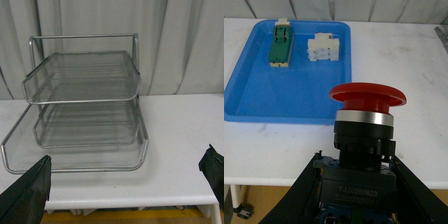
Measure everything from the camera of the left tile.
### depth check: the point at (79,205) beyond the point at (199,118)?
nope

### how far away is the point at (147,103) from the camera in this shot
Answer in a sentence.
The camera is separated from the point at (147,103) by 28.5 in.

### Depth reading at the point at (218,72)? Answer in a sentence.
The range from the camera to the point at (218,72) is 28.2 in.

### What's the distance to the point at (18,180) from the camera position? Answer in a sentence.
Measured from the camera, the point at (18,180) is 3.0 in away.

### What is the depth value of the point at (15,55)? Answer in a sentence.
Along the camera's viewing axis, the point at (15,55) is 25.2 in out.

